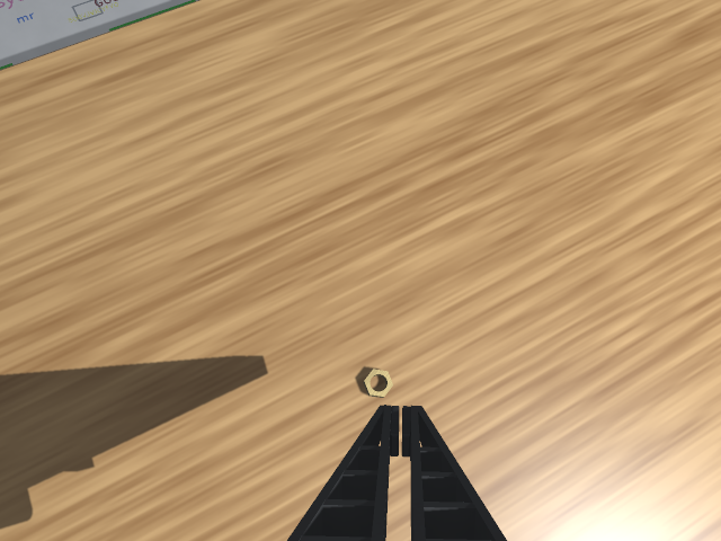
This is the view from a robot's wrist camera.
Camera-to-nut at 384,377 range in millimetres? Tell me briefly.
245 millimeters, roughly.
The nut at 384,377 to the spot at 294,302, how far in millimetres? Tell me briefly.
Just about 45 millimeters.
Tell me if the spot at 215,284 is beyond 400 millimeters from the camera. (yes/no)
No.
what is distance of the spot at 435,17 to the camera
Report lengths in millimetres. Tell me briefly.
297 millimeters.
